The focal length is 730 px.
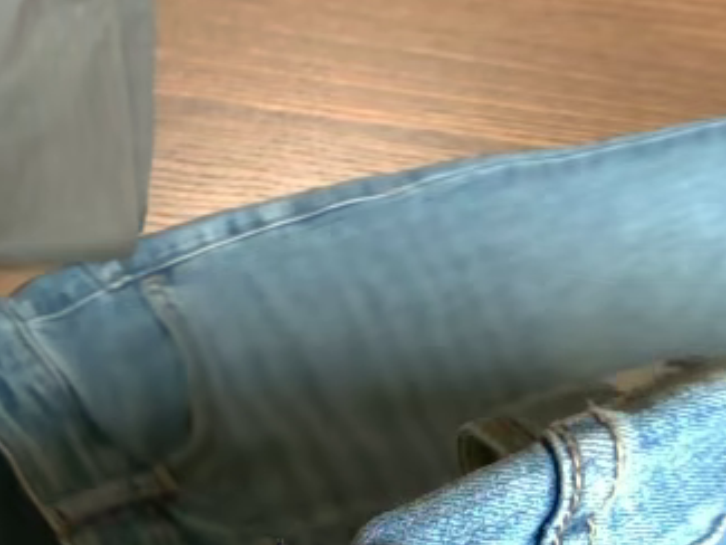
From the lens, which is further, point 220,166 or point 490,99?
point 490,99

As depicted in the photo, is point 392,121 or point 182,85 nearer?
point 182,85

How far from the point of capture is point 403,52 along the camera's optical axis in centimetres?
40.6

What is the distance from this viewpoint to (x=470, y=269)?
0.414m

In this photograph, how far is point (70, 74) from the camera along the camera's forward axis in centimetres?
30.6

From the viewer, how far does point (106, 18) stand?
31.1 centimetres

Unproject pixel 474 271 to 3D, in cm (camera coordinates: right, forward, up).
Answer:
(6.3, 41.5, 0.0)

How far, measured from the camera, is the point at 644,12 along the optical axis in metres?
0.460

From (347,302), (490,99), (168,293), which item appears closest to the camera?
(168,293)

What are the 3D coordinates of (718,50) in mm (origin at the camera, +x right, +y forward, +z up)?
(226, 478, 141)

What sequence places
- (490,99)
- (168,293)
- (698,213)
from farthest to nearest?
(698,213)
(490,99)
(168,293)

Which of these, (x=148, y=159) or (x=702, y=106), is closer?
(x=148, y=159)

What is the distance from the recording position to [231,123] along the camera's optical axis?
14.72 inches

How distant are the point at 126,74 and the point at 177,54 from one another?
5.4 cm

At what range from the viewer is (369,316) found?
393 millimetres

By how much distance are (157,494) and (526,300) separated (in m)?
0.229

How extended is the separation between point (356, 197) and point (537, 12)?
0.157 metres

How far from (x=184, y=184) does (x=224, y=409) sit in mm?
116

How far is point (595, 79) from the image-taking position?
0.447 m

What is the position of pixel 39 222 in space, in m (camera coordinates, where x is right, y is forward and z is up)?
(-0.139, 0.307, 0.021)

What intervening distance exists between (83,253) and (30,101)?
6.7cm

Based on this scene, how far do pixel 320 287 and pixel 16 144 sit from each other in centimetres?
16.1

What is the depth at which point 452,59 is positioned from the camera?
41.6 centimetres
